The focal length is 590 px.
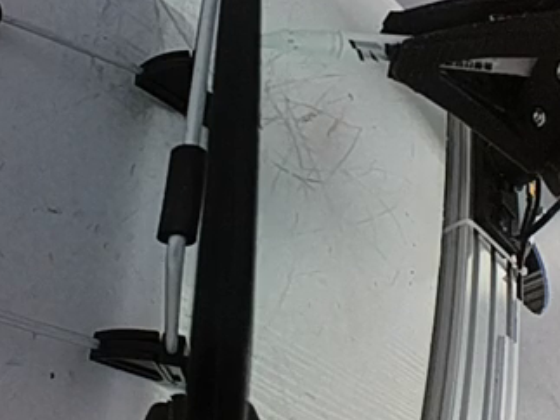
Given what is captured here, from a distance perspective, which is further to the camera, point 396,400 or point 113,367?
point 396,400

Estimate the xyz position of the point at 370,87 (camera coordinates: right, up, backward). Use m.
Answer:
(0.080, 0.105, -0.506)

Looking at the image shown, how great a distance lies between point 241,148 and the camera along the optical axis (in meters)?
0.069

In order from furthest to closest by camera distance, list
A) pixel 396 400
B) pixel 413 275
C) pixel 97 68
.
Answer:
pixel 413 275, pixel 396 400, pixel 97 68

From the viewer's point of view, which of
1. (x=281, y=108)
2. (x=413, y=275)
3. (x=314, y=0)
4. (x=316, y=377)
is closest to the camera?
(x=316, y=377)

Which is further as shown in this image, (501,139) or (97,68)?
(97,68)

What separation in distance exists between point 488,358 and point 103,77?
14.02 inches

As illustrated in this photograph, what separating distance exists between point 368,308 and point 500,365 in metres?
0.150

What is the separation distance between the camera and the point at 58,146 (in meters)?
0.276

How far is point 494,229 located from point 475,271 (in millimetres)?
67

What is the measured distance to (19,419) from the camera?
0.216m

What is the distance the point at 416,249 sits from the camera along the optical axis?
0.458 m

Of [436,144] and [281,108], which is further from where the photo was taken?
[436,144]

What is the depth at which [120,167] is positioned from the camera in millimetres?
299

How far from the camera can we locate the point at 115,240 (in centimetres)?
28.0

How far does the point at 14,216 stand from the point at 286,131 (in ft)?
0.682

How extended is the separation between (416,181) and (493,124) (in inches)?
11.32

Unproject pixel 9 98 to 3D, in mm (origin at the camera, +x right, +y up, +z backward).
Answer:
(-133, 53, -266)

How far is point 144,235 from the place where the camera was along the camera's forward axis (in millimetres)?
292

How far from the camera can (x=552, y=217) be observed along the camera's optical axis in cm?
63.9

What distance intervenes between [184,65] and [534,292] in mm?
420

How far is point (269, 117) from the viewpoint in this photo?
396 millimetres

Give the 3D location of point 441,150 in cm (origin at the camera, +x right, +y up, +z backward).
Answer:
(15.5, 5.4, -55.2)
